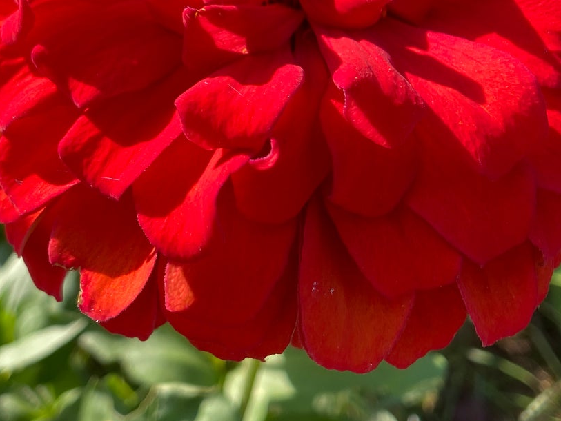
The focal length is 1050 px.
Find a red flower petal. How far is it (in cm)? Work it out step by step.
Location: (341, 301)
Opposite edges: (308, 206), (370, 370)
Size in pixels = √((370 - 308)² + (370 - 206)²) = 175 px
Actual size ≈ 2.3 cm
Depth = focal length · actual size / size in pixels = 1050 · 2.3 / 175 = 13.8 cm
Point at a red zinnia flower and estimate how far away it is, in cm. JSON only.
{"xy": [303, 80], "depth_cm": 14.7}
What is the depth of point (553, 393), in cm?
27.5
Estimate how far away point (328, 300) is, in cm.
14.1
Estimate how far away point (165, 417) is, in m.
0.192
